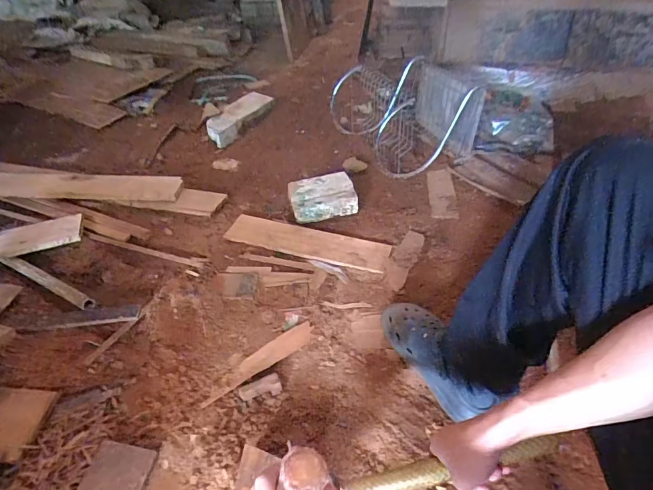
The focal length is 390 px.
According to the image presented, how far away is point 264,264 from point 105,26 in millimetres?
2256

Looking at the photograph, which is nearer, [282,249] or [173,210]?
[282,249]

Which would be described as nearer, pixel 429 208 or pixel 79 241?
pixel 79 241

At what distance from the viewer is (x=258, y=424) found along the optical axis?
0.64 m

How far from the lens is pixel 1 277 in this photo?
891 mm

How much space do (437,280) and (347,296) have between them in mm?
209

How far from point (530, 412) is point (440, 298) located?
1.508ft

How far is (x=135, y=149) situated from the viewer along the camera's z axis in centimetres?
132.3

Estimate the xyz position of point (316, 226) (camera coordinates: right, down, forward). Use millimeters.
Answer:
(-28, -49, 1051)

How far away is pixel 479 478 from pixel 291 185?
799 millimetres

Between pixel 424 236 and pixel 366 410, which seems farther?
pixel 424 236

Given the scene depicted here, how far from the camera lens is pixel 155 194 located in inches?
43.38

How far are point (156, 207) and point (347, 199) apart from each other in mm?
524

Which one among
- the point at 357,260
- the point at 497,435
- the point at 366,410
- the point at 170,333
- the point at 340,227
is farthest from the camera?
the point at 340,227

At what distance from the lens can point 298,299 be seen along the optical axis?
0.85 meters

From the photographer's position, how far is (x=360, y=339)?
782 mm

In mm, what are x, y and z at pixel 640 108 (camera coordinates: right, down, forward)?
(1487, -648, 1879)

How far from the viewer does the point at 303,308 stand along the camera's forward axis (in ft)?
2.73

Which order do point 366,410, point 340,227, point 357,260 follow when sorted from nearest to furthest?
point 366,410
point 357,260
point 340,227

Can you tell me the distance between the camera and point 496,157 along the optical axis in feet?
4.36

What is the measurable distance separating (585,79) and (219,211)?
165.5cm

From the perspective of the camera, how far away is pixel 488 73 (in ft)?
5.34

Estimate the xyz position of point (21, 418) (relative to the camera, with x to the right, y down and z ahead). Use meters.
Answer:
(-0.509, 0.288, 0.652)
